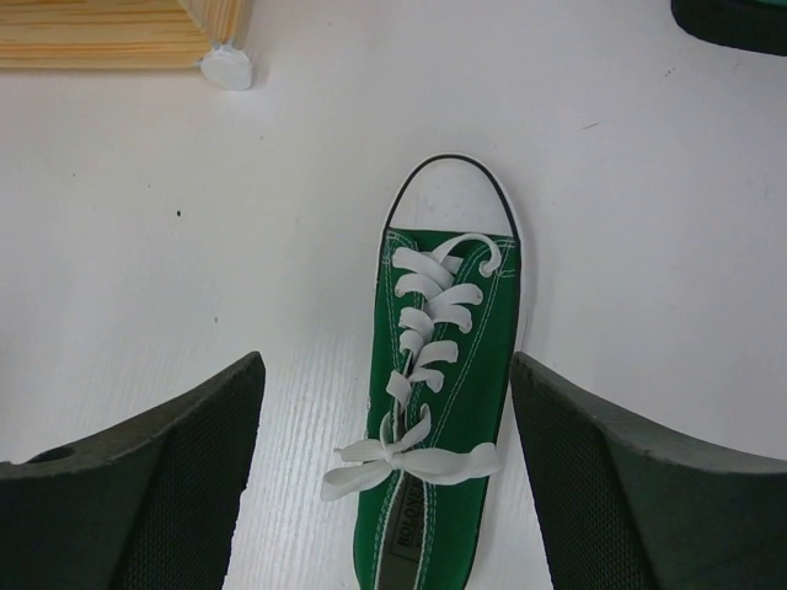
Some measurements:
Would a small move of the gripper to the camera's left take it farther from the white round corner connector?
no

Does a tool sliding straight from the white round corner connector to the green sneaker move toward the image's right edge?
yes

Reading the image line by line, starting at the top like a page of text, which of the white round corner connector or the green sneaker comes later?
the green sneaker

